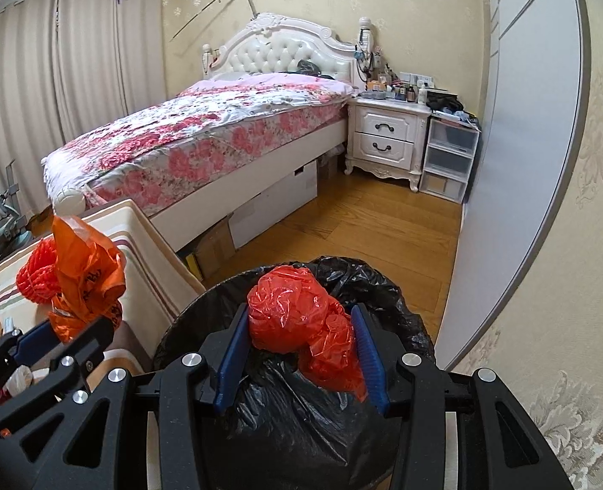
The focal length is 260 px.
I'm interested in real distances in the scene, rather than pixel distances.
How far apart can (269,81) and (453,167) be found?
4.586 ft

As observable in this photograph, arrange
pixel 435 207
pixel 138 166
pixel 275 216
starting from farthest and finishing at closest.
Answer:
pixel 435 207, pixel 275 216, pixel 138 166

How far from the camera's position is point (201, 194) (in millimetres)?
864

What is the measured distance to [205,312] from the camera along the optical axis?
28.3cm

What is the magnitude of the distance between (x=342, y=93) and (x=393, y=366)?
63.17 inches

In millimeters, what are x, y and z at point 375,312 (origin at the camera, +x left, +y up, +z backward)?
(-83, -76, -278)

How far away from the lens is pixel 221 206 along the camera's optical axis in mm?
978

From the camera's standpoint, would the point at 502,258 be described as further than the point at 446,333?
No

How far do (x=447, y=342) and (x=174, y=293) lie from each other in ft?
2.198

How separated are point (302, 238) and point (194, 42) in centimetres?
286.7

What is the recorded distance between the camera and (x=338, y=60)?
164.1cm

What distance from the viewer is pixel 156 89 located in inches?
93.83

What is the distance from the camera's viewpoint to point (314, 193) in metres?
1.540

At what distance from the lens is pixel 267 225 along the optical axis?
132.0 cm

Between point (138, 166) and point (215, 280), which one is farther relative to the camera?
point (215, 280)

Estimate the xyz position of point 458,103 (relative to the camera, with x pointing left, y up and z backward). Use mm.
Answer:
(-952, 864, -1200)

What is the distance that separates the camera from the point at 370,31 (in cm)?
138.5
